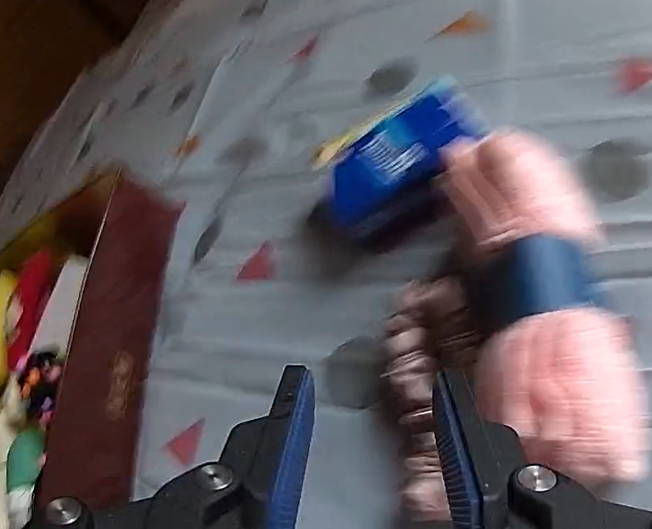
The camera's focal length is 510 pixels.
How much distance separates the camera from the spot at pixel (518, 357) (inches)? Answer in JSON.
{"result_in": 5.1}
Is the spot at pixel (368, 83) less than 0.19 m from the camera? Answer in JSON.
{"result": false}
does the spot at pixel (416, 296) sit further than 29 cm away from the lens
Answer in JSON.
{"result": false}
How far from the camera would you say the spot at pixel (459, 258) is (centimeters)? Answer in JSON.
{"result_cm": 20.1}
